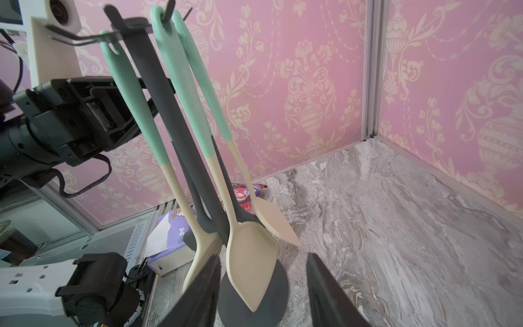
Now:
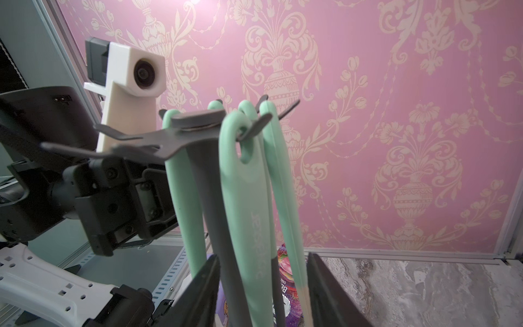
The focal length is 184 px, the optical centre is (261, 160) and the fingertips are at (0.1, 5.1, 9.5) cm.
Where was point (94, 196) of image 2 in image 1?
[53, 110]
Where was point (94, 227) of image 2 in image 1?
[62, 135]
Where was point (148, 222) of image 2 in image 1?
[107, 132]
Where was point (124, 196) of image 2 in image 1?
[78, 115]
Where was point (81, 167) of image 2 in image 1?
[31, 92]
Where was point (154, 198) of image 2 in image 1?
[105, 115]
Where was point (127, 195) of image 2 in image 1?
[81, 115]
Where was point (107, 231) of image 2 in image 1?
[77, 141]
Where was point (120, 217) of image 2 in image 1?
[81, 131]
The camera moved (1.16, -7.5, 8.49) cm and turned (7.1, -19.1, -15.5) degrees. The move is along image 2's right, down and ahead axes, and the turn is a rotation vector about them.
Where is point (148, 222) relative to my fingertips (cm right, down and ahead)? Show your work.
In image 1: (107, 132)
Lens distortion: small
Corrected for the turn = (107, 132) rotated by (-7.1, 19.1, 15.5) degrees = (199, 133)
Shift in y = 133 - 222 = -89 px
Pixels from centre = 133 - 160 = -27 px
Depth = (focal length · move down - pixels from centre · move ahead) / shift = (184 · (-7.5) - (-27) · 8.49) / (-89) = (-1380 - (-229.23)) / (-89) = -1150.77 / (-89) = 12.9 cm
Right of the camera ≈ -8.0 cm
Down from the camera ≈ 4.1 cm
From the fingertips = (right, down, depth) - fingertips = (-8.0, 4.1, 12.9) - (0.1, 5.1, 9.5) = (-8.1, -1.0, 3.4) cm
Is that point where the fingertips would close? no
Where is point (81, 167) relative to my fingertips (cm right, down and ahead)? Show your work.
In image 1: (31, 92)
Lens distortion: small
Corrected for the turn = (31, 92) rotated by (-7.1, 19.1, 15.5) degrees = (165, 95)
Shift in x = 165 - 81 = 84 px
Pixels from centre = 165 - 261 = -96 px
Depth = (focal length · move right - pixels from centre · move ahead) / shift = (184 · 1.16 - (-96) · 8.49) / 84 = (213.44 - (-815.04)) / 84 = 1028.48 / 84 = 12.2 cm
Right of the camera = (x - centre x) · depth / focal length = (81 - 261) · 12.2 / 184 = -11.9 cm
Down from the camera = (y - centre y) · depth / focal length = (167 - 160) · 12.2 / 184 = 0.5 cm
From the fingertips = (right, down, depth) - fingertips = (-11.9, 0.5, 12.2) - (0.1, 5.1, 9.5) = (-12.0, -4.6, 2.7) cm
Is that point where the fingertips would close? no
